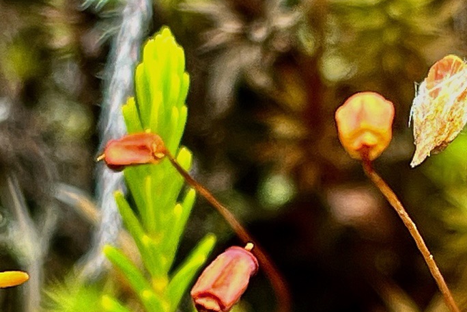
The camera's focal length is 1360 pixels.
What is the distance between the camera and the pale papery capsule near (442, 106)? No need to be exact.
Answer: roughly 6 centimeters
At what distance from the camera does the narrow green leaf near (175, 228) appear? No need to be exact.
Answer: roughly 6 centimeters
